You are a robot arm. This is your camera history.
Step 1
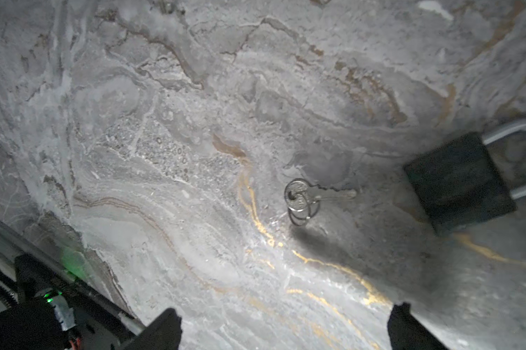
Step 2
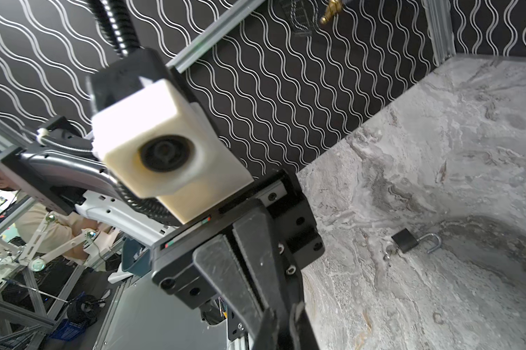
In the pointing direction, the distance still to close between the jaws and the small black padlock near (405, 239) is 0.238 metres.
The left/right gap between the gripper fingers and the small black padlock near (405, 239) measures 0.197 metres right.
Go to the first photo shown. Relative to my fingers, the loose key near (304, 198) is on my right.
